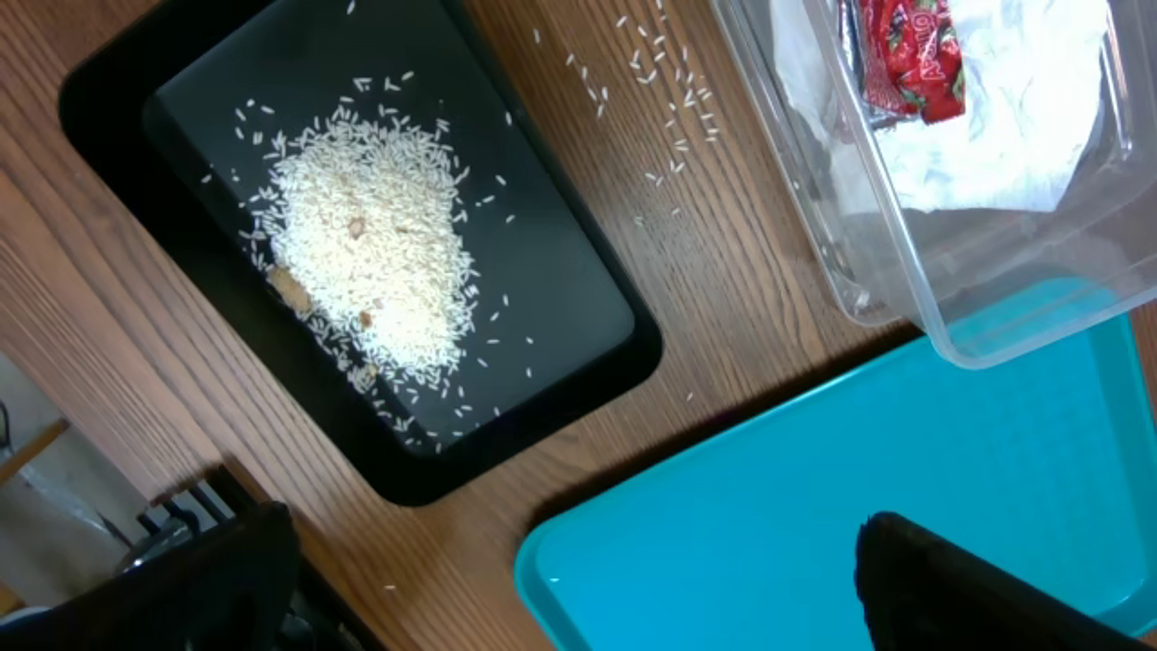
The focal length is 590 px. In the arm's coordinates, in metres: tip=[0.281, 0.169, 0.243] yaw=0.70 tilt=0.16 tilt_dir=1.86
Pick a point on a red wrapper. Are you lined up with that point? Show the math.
Red wrapper: at (910, 46)
Where the gripper would land: (552, 250)
Gap right in the picture ≈ 0.166 m
Gap up in the picture ≈ 0.105 m
Picture right, in the arm's axes = (cos(yaw), sin(yaw)) = (cos(0.70), sin(0.70)) = (0.765, 0.644)
Picture up, in the arm's axes = (-sin(yaw), cos(yaw)) = (-0.644, 0.765)
Move = gap right × picture right + gap up × picture up = 0.166 × (0.765, 0.644) + 0.105 × (-0.644, 0.765) = (0.059, 0.187) m
Goal = tip + move = (0.281, 0.169) + (0.059, 0.187) = (0.340, 0.356) m
Distance to move = √(0.059² + 0.187²) = 0.196 m
Lined up (within 0.02 m)? 0.196 ≥ 0.02, so no
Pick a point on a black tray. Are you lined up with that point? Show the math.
Black tray: at (210, 53)
Where the gripper would land: (552, 250)
Gap right in the picture ≈ -0.173 m
Gap up in the picture ≈ 0.101 m
Picture right, in the arm's axes = (cos(yaw), sin(yaw)) = (cos(0.70), sin(0.70)) = (0.765, 0.644)
Picture up, in the arm's axes = (-sin(yaw), cos(yaw)) = (-0.644, 0.765)
Move = gap right × picture right + gap up × picture up = -0.173 × (0.765, 0.644) + 0.101 × (-0.644, 0.765) = (-0.197, -0.034) m
Goal = tip + move = (0.281, 0.169) + (-0.197, -0.034) = (0.084, 0.135) m
Distance to move = √((-0.197)² + (-0.034)²) = 0.200 m
Lined up (within 0.02 m)? 0.200 ≥ 0.02, so no
